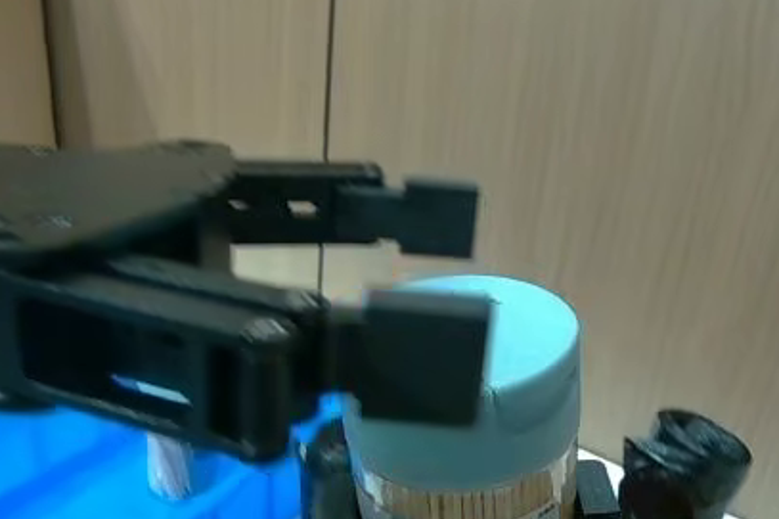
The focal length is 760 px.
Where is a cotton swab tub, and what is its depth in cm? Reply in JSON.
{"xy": [471, 452], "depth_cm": 11.9}
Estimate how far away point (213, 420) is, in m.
0.099
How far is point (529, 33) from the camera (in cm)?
53.8
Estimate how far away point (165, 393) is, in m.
0.103
